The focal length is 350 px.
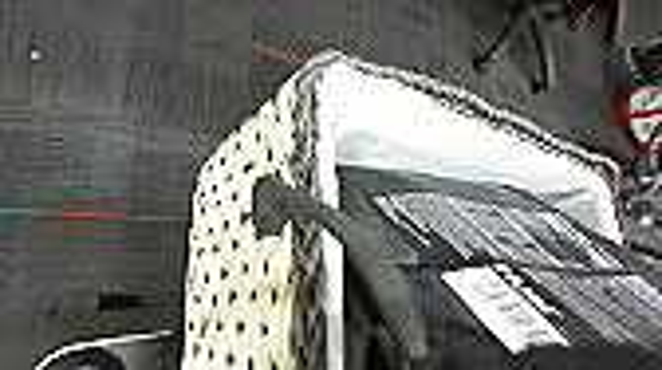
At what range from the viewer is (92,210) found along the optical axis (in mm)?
659

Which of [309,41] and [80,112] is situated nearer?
[80,112]

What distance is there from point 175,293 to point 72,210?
24.5cm

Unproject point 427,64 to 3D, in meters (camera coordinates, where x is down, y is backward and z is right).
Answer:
(-0.440, -1.192, 0.342)

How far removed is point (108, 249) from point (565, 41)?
214.0cm

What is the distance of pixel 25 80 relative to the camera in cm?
62.3

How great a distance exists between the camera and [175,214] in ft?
2.410

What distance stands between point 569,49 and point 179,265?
2058 mm

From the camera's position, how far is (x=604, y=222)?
0.379 m

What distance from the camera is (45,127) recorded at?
63.2cm

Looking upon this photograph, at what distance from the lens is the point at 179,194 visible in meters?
0.743

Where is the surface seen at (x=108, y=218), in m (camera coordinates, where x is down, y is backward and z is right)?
(0.045, -0.671, -0.416)

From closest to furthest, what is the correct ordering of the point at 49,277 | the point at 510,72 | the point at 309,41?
the point at 49,277 < the point at 309,41 < the point at 510,72

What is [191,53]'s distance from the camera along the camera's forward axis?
78.4 centimetres

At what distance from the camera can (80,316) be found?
50.0 cm

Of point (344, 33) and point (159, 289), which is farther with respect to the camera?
point (344, 33)

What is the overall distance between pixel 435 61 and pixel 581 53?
3.898ft

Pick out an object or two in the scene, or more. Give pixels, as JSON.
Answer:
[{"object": "basket", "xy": [246, 297]}]
